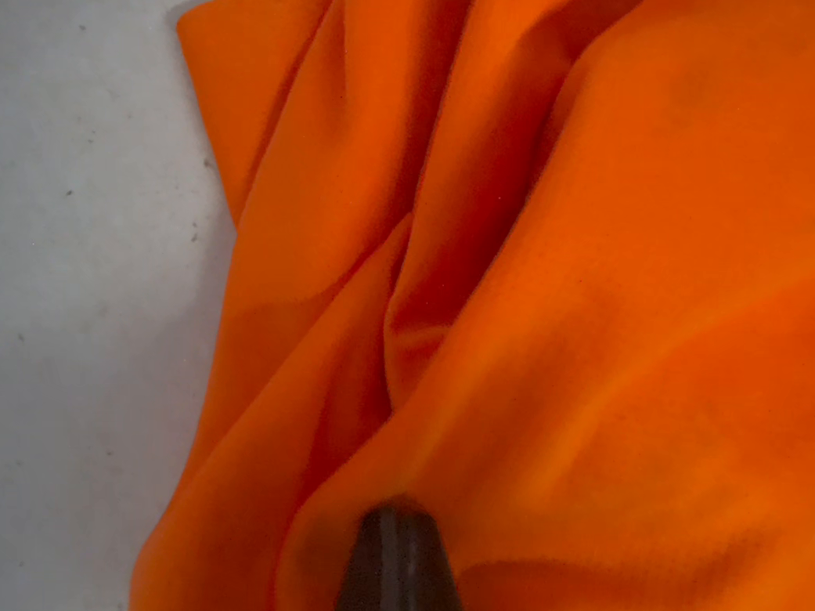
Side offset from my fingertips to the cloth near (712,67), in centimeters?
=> right: 4.5
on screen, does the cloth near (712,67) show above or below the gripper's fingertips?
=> above
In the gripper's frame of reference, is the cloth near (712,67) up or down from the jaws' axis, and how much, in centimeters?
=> up: 7.5
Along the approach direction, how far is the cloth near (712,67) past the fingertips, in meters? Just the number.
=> 0.019
